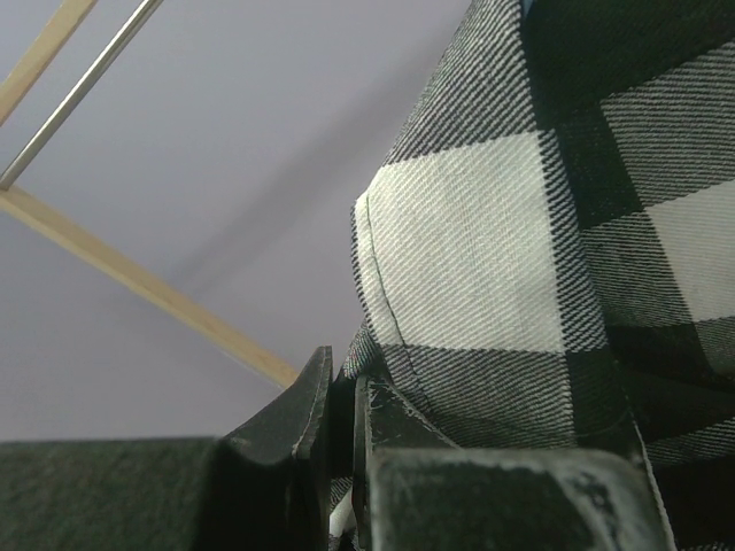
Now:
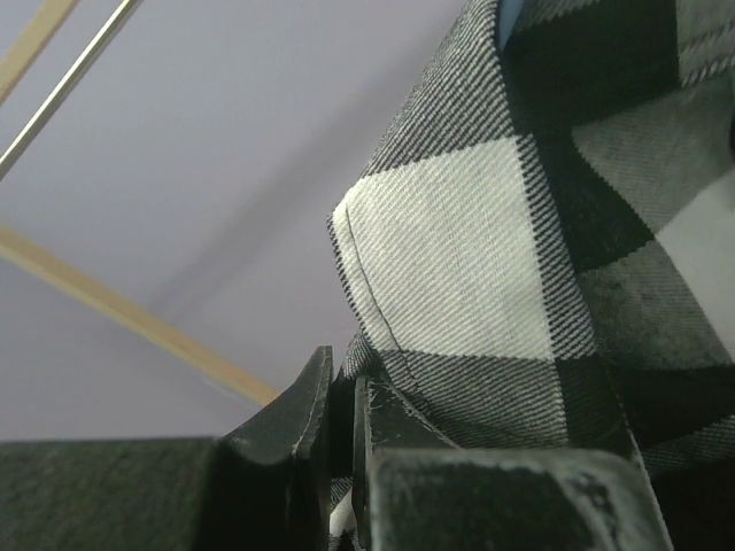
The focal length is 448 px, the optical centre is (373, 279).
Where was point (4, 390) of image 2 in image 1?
[34, 358]
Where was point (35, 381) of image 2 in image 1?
[62, 350]
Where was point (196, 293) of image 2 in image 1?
[218, 267]
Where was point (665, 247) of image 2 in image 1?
out of view
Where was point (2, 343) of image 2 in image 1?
[32, 311]
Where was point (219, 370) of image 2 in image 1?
[242, 349]
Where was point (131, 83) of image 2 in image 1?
[161, 53]
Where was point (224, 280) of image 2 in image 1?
[246, 256]
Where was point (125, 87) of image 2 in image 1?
[155, 57]
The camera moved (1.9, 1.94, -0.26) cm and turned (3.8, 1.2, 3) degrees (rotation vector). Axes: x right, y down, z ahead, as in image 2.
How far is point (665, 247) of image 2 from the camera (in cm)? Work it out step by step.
Match in image 1: out of view, so can't triangulate
Depth by eye ≈ 8.7 cm
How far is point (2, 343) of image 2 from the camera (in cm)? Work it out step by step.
Match in image 1: (32, 311)
Lens distortion: small
With the camera's turn undone = (32, 311) rotated by (-3.8, -1.2, -3) degrees = (17, 360)
Disparity in y = 360 - 343 = 17 px
Pixels from centre = 360 - 279 = 81 px
Depth = (focal length * move down - pixels from centre * move ahead) / disparity = (448 * 1.94 - 81 * (-0.26)) / 17 = (869.12 - (-21.06)) / 17 = 890.18 / 17 = 52.4 cm
